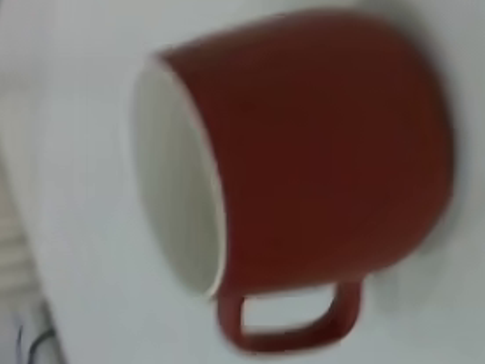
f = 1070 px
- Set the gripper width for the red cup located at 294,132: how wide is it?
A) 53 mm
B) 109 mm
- B)
